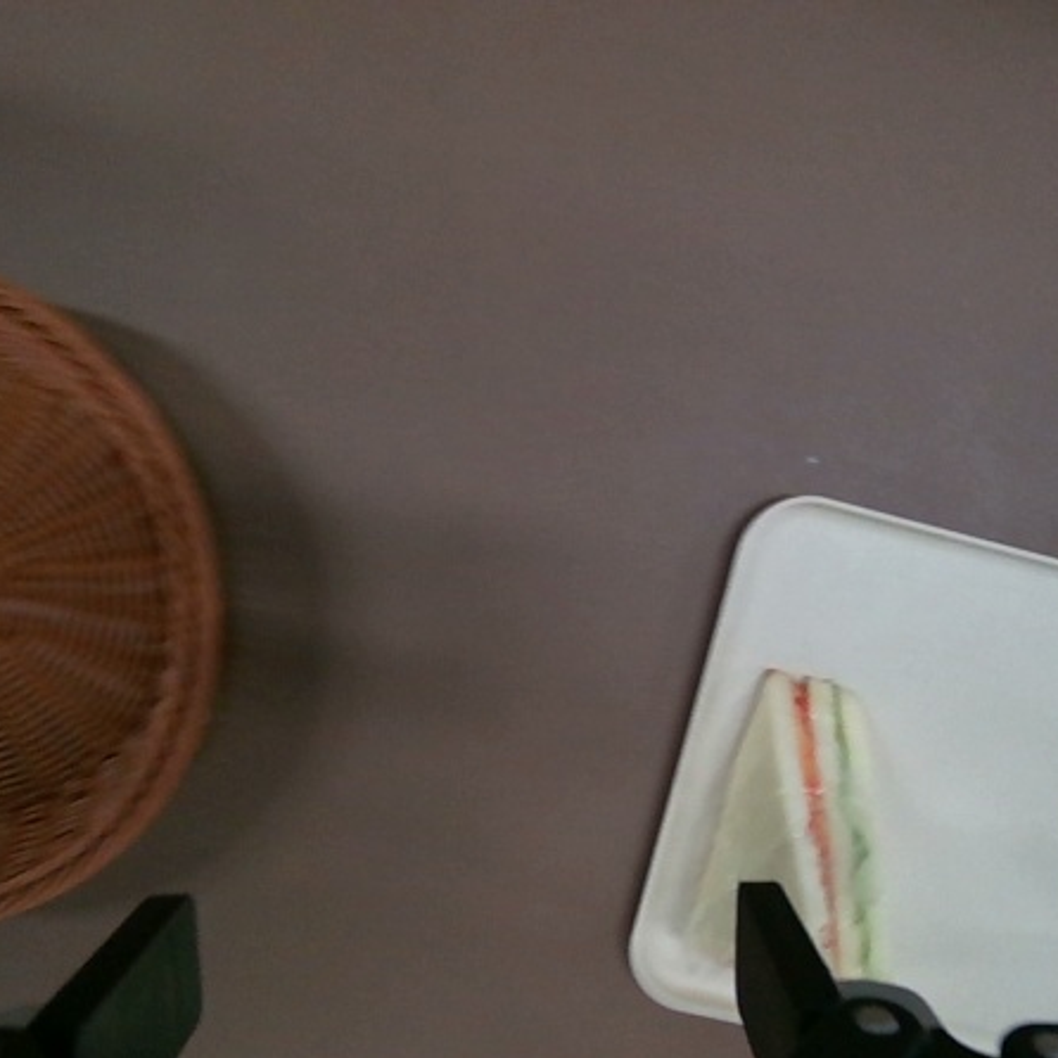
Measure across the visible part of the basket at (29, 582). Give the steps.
Physical span ≈ 26.2 cm
Edge pixels: (28, 297), (28, 907)
Span in pixels = 907 − 297 = 610 px
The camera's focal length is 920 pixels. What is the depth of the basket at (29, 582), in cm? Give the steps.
Distance = focal length × physical span / span in pixels = 920 × 26.2 / 610 = 39.5 cm
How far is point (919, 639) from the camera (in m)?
0.45
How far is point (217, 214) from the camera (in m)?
0.42
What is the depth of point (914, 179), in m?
0.43
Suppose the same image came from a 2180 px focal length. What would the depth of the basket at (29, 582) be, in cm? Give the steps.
Distance = focal length × physical span / span in pixels = 2180 × 26.2 / 610 = 93.6 cm
